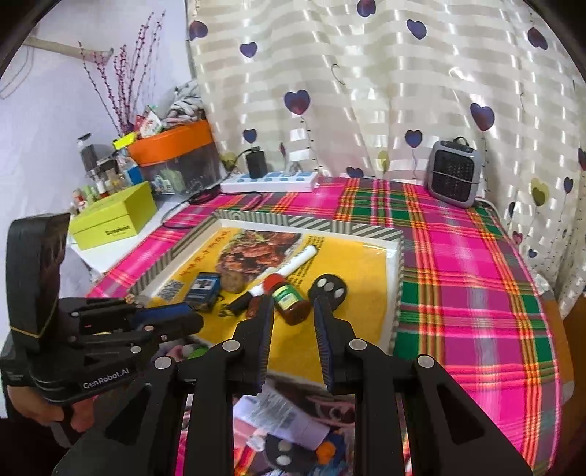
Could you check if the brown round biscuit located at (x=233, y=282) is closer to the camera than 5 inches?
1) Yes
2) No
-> 2) No
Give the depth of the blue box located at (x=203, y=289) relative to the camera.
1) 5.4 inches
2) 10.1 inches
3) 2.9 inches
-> 2) 10.1 inches
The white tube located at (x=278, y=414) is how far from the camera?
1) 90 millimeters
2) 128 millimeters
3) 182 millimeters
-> 2) 128 millimeters
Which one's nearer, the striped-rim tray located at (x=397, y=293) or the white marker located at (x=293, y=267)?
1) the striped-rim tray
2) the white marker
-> 1) the striped-rim tray
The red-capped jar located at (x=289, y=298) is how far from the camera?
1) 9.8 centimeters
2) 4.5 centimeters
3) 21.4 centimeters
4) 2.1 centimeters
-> 3) 21.4 centimeters
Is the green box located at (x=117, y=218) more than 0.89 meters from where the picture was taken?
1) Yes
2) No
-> 2) No
